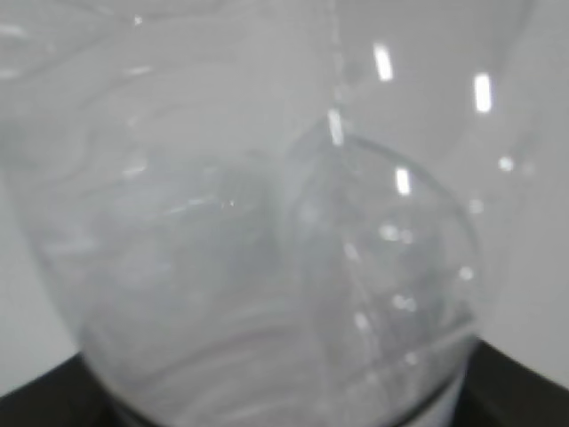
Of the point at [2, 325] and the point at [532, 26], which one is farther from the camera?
The point at [532, 26].
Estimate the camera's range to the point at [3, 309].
About 252 millimetres.
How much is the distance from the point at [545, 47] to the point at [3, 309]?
About 372 millimetres.
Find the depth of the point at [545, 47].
About 289 millimetres.
